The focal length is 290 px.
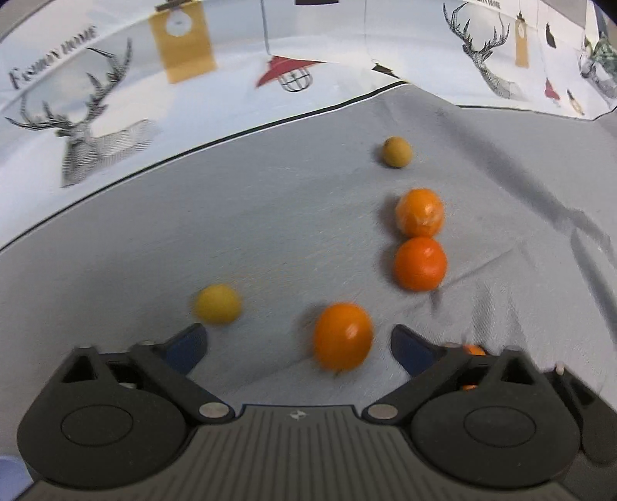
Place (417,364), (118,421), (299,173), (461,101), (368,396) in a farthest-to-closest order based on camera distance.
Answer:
(461,101)
(299,173)
(368,396)
(417,364)
(118,421)

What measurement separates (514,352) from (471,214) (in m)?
0.163

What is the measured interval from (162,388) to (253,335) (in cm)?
10.3

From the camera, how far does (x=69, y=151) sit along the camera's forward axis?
0.229 metres

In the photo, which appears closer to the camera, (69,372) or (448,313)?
(69,372)

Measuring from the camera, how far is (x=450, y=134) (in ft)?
0.767

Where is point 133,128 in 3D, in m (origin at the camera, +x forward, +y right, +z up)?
(0.241, -0.175, 0.135)

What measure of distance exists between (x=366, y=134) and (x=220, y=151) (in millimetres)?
130

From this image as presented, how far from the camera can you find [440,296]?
0.593ft

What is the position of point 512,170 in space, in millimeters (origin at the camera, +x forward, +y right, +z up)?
(222, 214, 88)

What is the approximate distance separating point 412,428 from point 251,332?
129 mm

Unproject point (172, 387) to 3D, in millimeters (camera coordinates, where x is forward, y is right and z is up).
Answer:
(67, -35, -36)

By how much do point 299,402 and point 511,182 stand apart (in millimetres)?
274

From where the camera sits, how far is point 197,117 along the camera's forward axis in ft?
0.808

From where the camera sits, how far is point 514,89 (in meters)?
0.338

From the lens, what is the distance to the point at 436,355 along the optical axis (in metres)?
0.093

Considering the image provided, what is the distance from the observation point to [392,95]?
246 mm

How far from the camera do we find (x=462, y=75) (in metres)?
0.320

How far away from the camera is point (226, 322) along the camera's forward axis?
0.538 feet

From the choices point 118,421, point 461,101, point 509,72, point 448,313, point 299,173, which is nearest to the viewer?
point 118,421

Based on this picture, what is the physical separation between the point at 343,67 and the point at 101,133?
10.92 inches

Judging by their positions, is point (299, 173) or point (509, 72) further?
point (509, 72)

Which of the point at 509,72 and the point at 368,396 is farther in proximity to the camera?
the point at 509,72
